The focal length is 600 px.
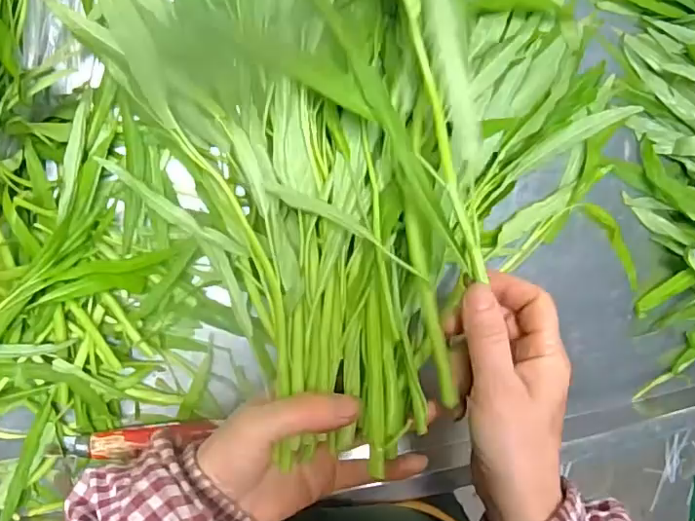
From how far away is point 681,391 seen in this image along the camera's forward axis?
0.494 meters

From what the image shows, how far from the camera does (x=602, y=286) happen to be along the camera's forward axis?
46.2 cm

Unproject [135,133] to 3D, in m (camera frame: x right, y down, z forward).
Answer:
(-0.134, -0.088, 0.372)

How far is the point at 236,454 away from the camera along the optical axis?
284mm

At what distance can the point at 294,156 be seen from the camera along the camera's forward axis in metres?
0.357

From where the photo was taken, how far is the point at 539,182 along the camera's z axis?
0.444m

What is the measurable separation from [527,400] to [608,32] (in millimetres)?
322

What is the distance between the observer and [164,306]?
0.390 meters

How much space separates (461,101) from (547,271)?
0.643 ft

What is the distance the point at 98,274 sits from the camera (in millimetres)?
356

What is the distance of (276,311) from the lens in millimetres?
335

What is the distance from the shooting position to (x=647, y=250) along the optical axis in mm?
475

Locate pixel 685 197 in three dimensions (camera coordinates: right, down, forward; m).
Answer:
(0.277, -0.066, 0.433)

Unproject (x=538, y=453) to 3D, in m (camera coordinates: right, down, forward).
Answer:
(0.098, 0.091, 0.279)
